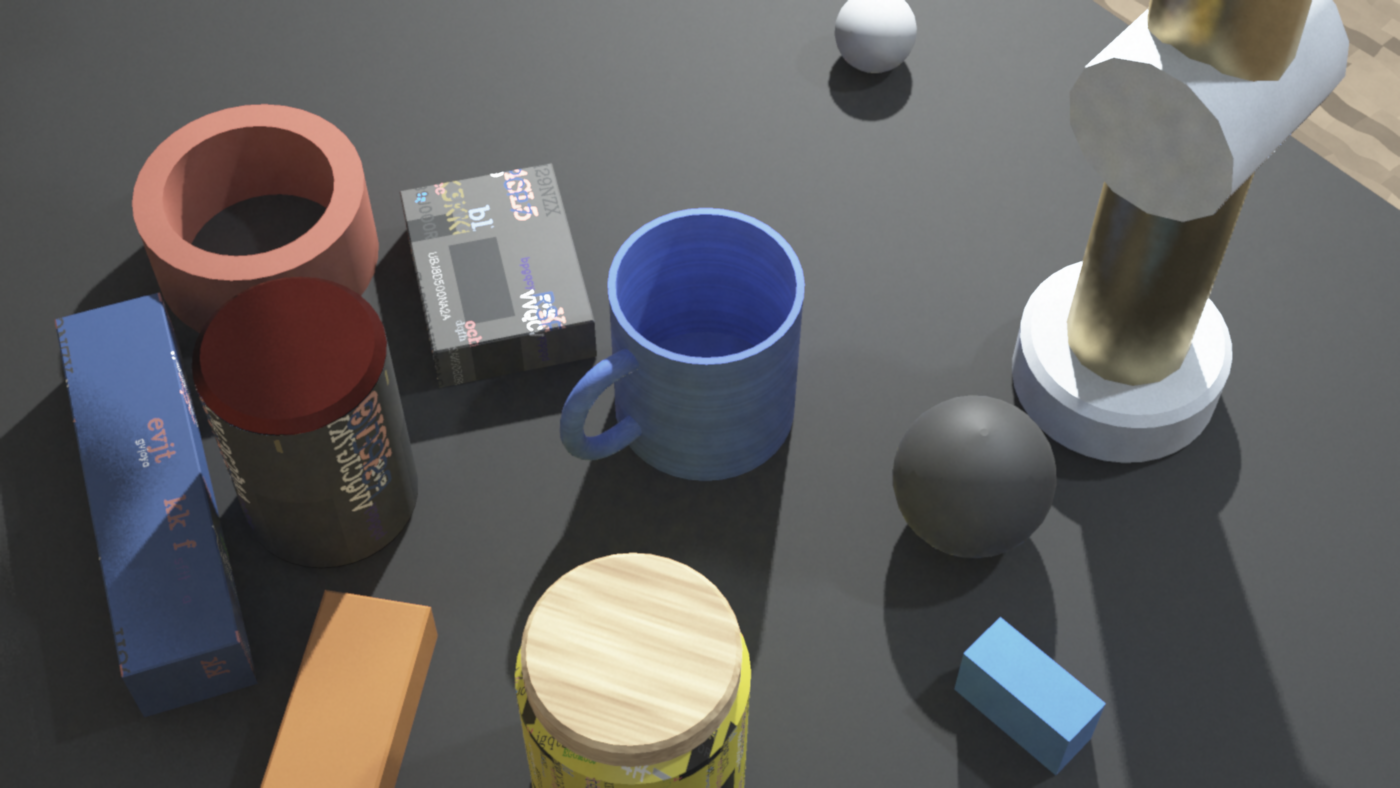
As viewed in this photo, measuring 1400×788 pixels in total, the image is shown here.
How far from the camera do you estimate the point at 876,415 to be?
0.839 meters

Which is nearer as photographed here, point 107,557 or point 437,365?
point 107,557

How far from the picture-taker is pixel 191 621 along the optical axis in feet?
2.425

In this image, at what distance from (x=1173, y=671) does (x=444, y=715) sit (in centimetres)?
29.4

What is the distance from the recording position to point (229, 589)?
755mm

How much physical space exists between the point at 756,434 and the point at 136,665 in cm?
26.5

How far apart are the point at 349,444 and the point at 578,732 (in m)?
0.164

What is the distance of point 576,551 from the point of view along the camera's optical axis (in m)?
0.800

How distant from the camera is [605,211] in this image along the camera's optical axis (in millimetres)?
904

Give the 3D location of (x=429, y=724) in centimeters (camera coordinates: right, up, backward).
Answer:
(-10.7, -13.1, -75.5)

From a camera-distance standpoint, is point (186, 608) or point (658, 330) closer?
point (186, 608)

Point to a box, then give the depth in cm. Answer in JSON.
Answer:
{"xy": [153, 507], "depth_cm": 76.8}

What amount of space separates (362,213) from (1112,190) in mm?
336

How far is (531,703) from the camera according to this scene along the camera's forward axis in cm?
64.5

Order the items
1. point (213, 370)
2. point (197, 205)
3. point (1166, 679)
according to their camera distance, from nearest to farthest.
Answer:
point (213, 370)
point (1166, 679)
point (197, 205)

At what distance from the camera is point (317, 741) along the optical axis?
722 millimetres

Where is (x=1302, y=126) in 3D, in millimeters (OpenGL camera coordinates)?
(679, 302, -2146)

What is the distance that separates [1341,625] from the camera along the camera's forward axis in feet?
2.564
